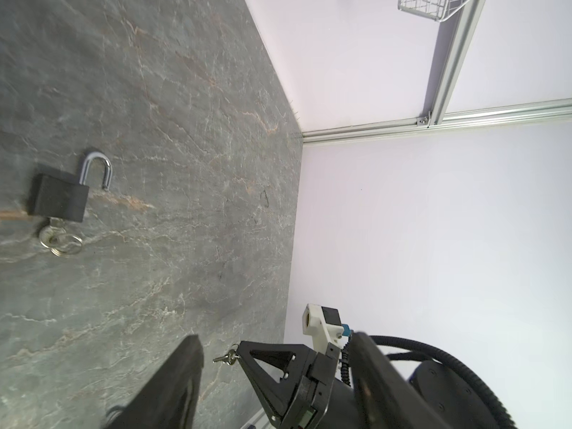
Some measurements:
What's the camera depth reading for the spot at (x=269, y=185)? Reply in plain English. Measured from the camera, the spot at (x=269, y=185) is 557 mm away.
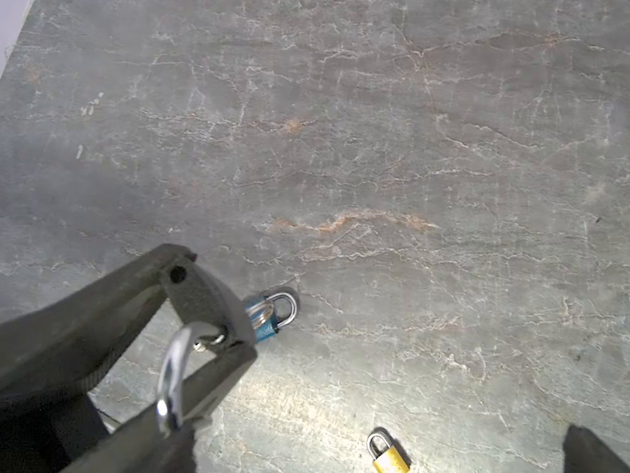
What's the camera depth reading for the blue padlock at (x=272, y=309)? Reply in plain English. Measured from the camera, the blue padlock at (x=272, y=309) is 439 mm away.
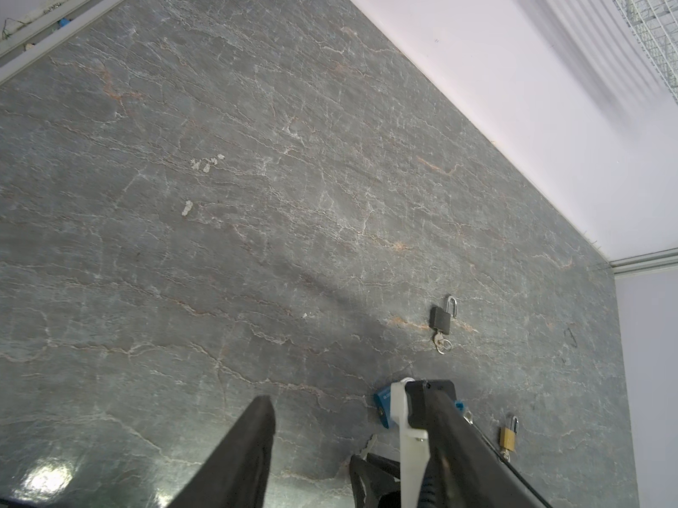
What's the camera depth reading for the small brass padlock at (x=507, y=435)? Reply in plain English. Measured from the camera, the small brass padlock at (x=507, y=435) is 413 mm away.
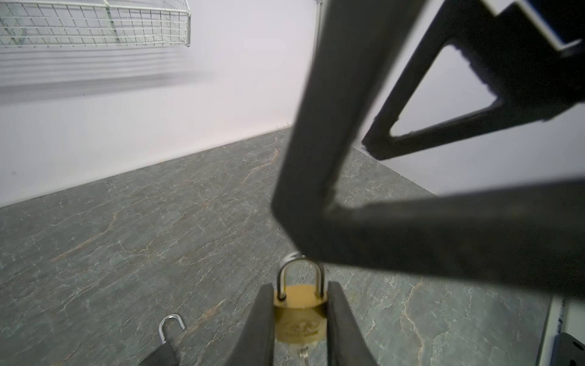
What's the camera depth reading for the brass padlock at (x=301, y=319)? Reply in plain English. Measured from the camera, the brass padlock at (x=301, y=319) is 72 mm away.
